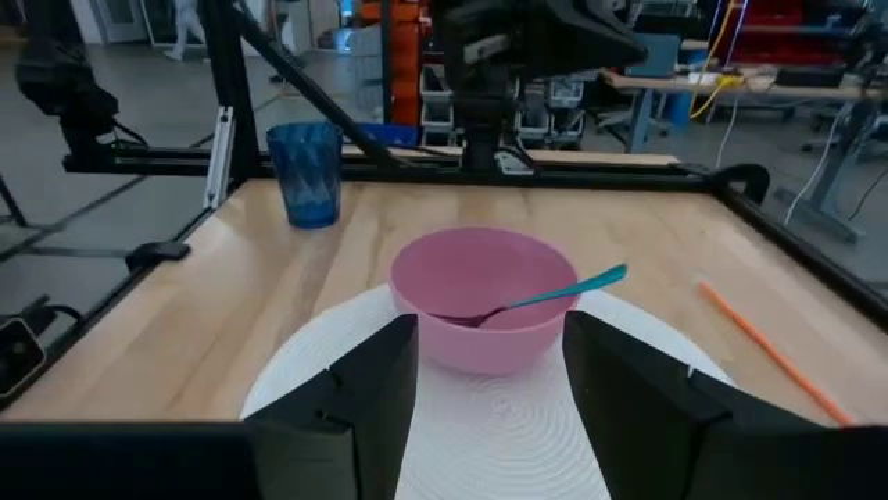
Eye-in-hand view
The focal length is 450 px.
Q1. If the gripper swept sideways toward the orange straw, which of its sides, left or right, would the gripper reach first, as seen from the camera?
A1. Left.

Q2. Turning the picture 90 degrees anticlockwise into portrait, which half would hold the orange straw, the top or bottom?
A2. Top.

